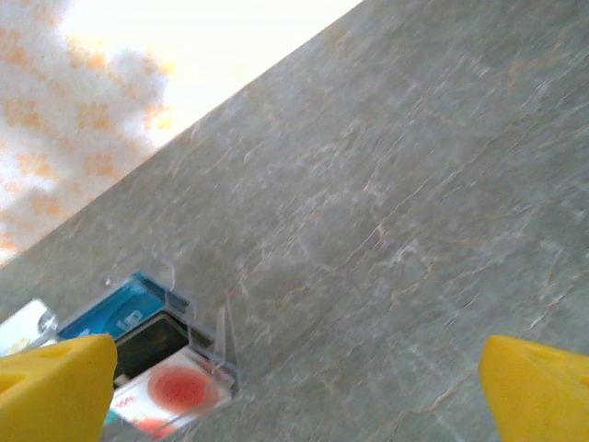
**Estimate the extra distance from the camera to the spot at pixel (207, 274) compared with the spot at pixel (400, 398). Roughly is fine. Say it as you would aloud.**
fifteen centimetres

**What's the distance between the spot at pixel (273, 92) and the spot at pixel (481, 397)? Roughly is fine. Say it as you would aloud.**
forty-one centimetres

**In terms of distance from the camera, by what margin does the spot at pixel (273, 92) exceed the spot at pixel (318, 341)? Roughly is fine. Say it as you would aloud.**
twenty-two centimetres

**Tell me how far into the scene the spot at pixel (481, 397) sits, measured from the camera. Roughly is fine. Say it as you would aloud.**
twenty centimetres

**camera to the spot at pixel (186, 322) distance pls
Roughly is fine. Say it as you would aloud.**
twenty-seven centimetres

